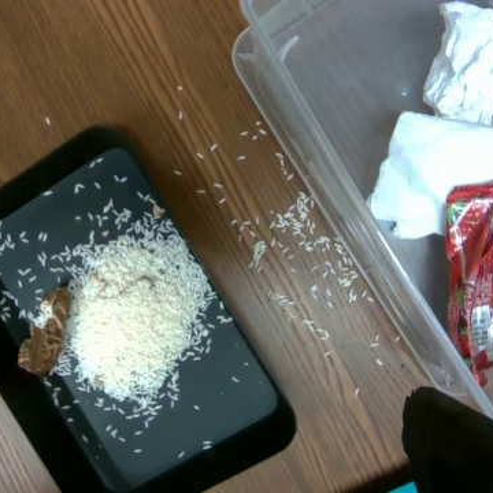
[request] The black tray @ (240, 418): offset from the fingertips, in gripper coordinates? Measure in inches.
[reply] 1.4 in right, 8.3 in down, 7.6 in forward.
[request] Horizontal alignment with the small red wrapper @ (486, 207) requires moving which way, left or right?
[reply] Right.
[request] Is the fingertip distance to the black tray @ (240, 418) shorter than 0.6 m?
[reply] Yes.
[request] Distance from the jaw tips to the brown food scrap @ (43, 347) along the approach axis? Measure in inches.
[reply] 8.2 in.
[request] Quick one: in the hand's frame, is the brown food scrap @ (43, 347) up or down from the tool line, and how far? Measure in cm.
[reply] 15.0 cm down.
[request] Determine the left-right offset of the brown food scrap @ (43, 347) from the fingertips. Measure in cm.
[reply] 11.9 cm left.
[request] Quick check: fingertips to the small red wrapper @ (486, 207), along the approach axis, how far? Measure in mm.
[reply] 207 mm.
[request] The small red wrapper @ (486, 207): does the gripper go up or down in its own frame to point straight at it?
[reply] Down.
